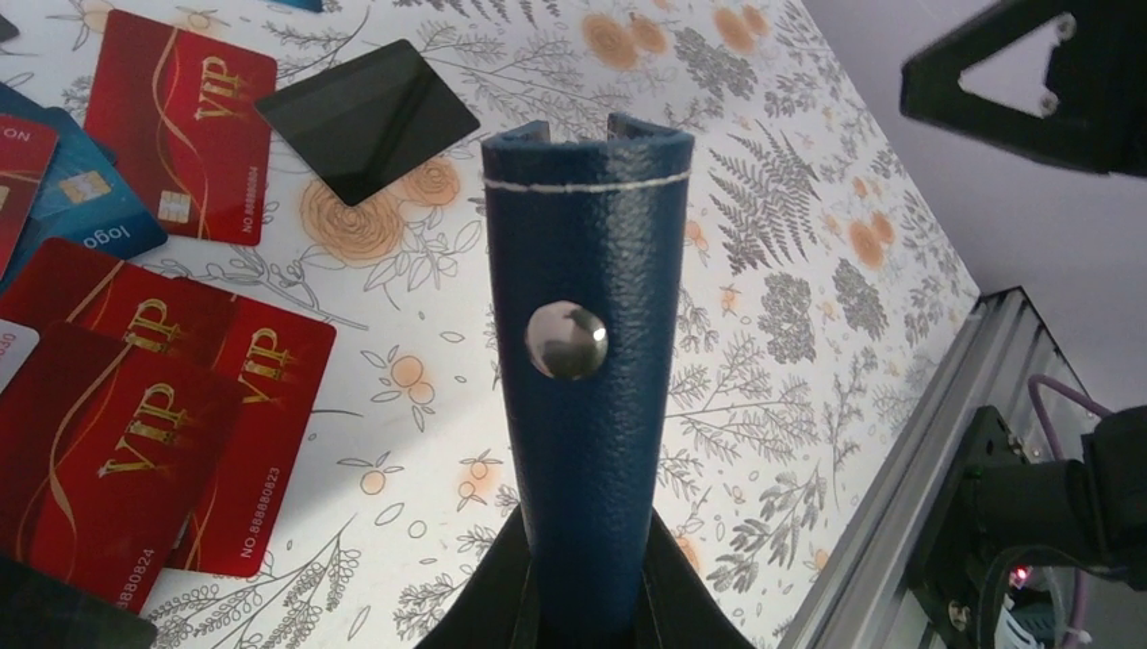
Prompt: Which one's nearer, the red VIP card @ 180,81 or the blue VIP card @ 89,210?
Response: The blue VIP card

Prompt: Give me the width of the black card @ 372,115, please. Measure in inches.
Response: Approx. 2.1 in

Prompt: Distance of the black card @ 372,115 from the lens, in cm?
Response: Approx. 25.1 cm

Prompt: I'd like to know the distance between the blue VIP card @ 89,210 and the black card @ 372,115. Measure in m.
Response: Approx. 0.109 m

